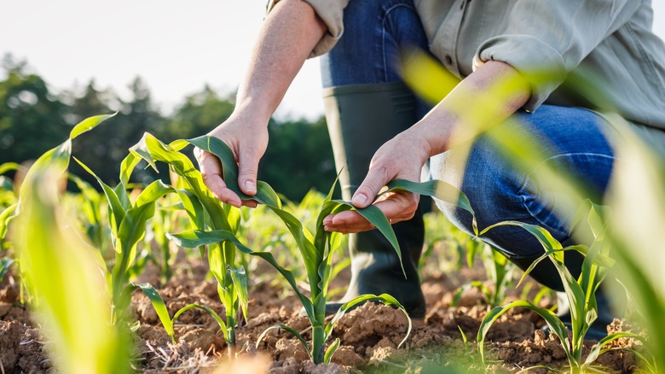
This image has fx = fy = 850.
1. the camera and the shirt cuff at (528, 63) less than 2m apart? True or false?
True.
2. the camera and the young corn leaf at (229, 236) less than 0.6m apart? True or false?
False.
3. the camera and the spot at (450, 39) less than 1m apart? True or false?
False.
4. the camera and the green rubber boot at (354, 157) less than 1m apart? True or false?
False.
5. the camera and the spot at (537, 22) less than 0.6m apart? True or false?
False.
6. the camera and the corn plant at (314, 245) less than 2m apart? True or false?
True.
